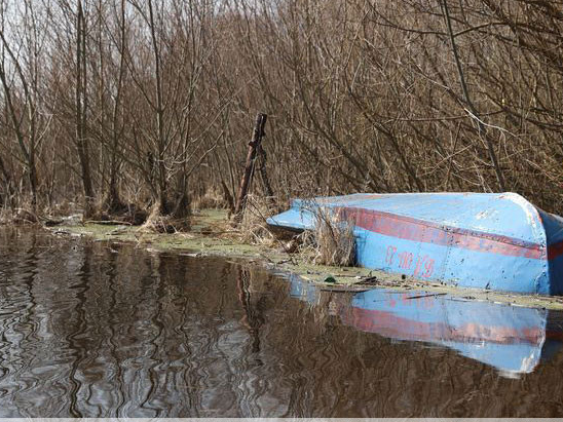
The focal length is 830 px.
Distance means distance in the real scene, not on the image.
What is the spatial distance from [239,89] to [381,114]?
2.97m

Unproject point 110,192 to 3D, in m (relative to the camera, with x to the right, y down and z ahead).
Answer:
(-2.73, -0.30, 13.15)

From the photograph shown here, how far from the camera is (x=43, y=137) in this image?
14.2m

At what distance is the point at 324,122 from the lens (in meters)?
11.9

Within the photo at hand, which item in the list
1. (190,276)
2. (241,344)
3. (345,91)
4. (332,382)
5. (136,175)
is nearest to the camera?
(332,382)

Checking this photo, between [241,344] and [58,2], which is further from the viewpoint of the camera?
[58,2]

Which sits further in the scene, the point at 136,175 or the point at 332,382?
the point at 136,175

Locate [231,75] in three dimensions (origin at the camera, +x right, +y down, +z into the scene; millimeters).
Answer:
(-841, -2287, 13898)

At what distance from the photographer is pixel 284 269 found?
825 cm

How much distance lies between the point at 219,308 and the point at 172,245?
14.2 feet

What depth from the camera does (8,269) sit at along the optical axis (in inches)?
310

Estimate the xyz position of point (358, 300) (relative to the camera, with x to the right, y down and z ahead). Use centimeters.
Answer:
(59, 69, 641)

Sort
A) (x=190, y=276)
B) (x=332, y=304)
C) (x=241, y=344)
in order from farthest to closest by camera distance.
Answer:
1. (x=190, y=276)
2. (x=332, y=304)
3. (x=241, y=344)

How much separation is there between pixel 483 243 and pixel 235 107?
7.49 meters

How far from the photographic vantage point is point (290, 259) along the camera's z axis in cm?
877

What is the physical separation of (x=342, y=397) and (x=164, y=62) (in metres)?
9.89

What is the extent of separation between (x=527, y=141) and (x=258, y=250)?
11.1 feet

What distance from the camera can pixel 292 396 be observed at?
3777 mm

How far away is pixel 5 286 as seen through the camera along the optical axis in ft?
22.4

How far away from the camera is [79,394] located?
3.75 metres

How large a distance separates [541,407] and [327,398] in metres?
0.94

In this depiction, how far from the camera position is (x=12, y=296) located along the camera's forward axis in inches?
251
